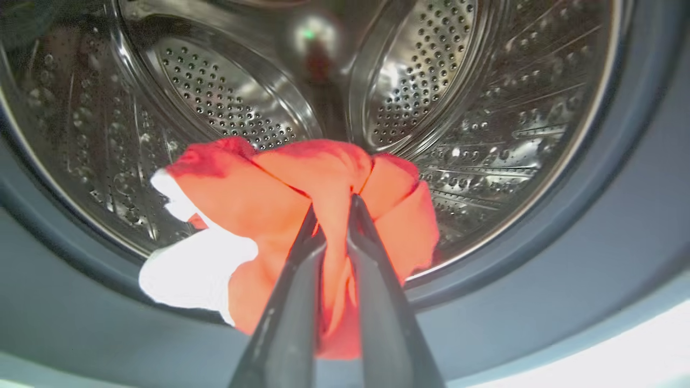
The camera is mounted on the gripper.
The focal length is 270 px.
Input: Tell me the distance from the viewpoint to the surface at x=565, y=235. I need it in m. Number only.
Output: 0.174
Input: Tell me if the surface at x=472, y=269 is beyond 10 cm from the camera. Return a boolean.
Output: True
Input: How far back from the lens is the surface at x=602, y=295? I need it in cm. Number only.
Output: 14.4
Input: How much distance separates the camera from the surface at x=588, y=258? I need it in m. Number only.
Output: 0.156
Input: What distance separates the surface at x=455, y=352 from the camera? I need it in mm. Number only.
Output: 201
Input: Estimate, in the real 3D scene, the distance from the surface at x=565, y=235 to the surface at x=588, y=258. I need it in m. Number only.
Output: 0.021
